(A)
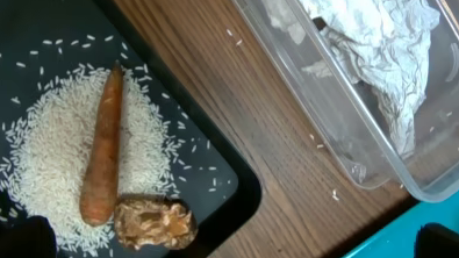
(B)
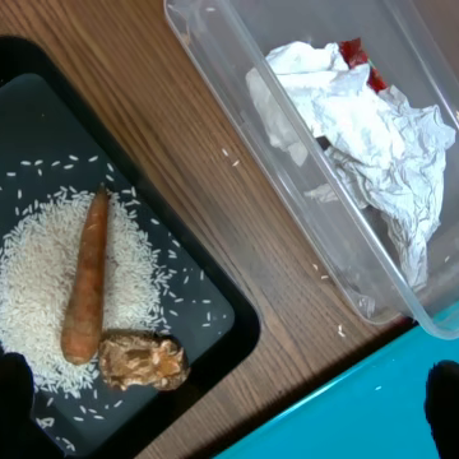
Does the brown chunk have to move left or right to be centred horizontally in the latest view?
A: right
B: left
A: right
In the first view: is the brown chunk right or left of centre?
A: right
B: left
B: left
